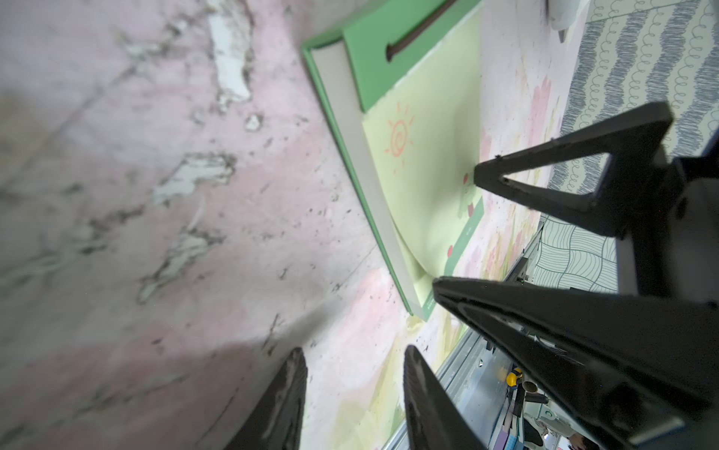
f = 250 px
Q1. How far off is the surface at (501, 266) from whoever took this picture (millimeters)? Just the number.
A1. 353

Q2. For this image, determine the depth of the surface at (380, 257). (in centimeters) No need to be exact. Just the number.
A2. 12

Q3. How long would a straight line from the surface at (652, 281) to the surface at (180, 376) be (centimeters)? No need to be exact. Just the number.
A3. 18

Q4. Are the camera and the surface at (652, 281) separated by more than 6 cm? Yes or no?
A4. Yes

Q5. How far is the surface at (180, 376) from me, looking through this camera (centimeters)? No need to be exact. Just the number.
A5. 7

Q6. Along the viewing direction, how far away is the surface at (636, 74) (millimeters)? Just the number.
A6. 475

